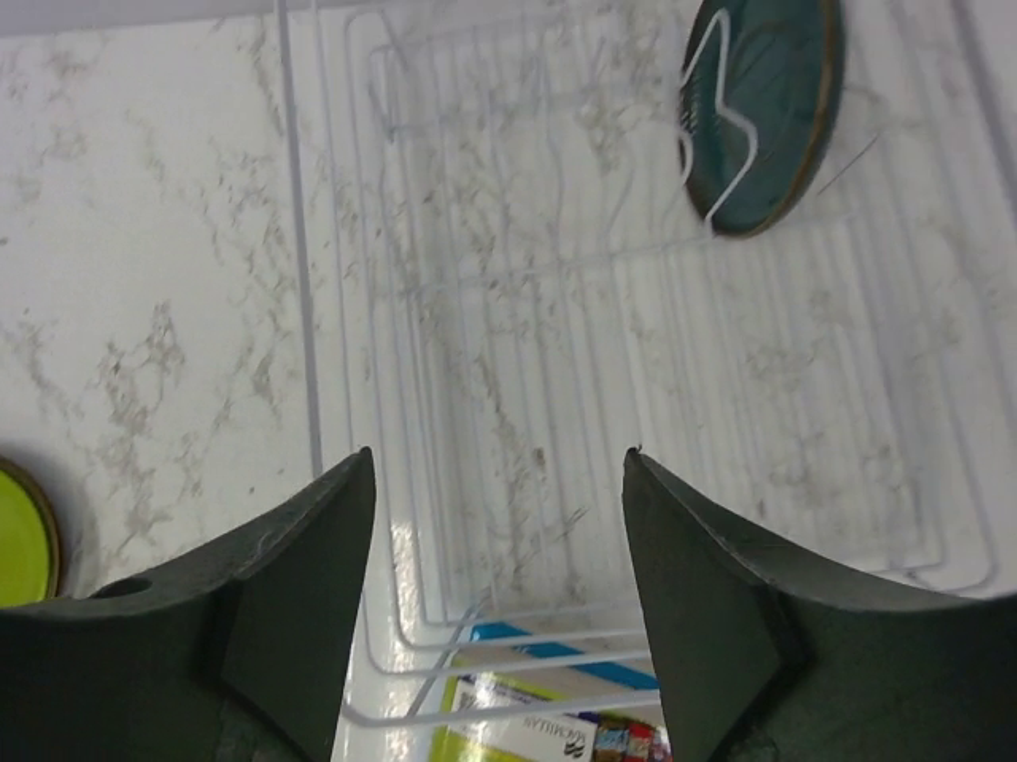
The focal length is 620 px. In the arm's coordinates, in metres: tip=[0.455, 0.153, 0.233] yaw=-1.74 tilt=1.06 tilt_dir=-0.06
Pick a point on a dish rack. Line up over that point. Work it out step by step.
Dish rack: at (814, 369)
Spot straight below the gripper: (574, 487)
Offset right in the picture ≈ 0.138 m
Offset up in the picture ≈ 0.065 m
Picture right, in the arm's axes = (cos(yaw), sin(yaw)) = (cos(-1.74), sin(-1.74)) = (-0.168, -0.986)
Picture up, in the arm's axes = (-sin(yaw), cos(yaw)) = (0.986, -0.168)
Move = offset right · picture right + offset up · picture up = 0.138 · (-0.168, -0.986) + 0.065 · (0.986, -0.168) = (0.041, -0.147) m
Target = tip + move = (0.455, 0.153) + (0.041, -0.147) = (0.496, 0.006) m
Distance to move = √(0.041² + (-0.147)²) = 0.153 m
Lined up before moving (within 0.02 m)? 0.153 ≥ 0.02, so no
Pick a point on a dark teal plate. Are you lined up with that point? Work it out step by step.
Dark teal plate: at (788, 51)
Spot straight below the gripper: (574, 487)
Offset right in the picture ≈ 0.108 m
Offset up in the picture ≈ 0.186 m
Picture right, in the arm's axes = (cos(yaw), sin(yaw)) = (cos(-1.74), sin(-1.74)) = (-0.168, -0.986)
Picture up, in the arm's axes = (-sin(yaw), cos(yaw)) = (0.986, -0.168)
Move = offset right · picture right + offset up · picture up = 0.108 · (-0.168, -0.986) + 0.186 · (0.986, -0.168) = (0.165, -0.138) m
Target = tip + move = (0.455, 0.153) + (0.165, -0.138) = (0.620, 0.015) m
Distance to move = √(0.165² + (-0.138)²) = 0.215 m
Lined up (within 0.02 m)? 0.215 ≥ 0.02, so no
